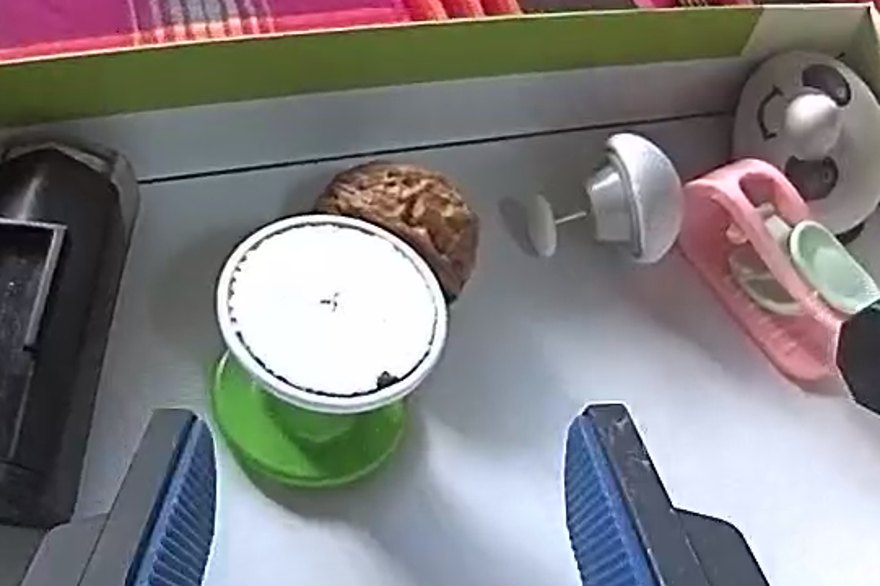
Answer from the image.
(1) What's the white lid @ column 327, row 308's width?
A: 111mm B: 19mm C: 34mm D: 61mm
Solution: C
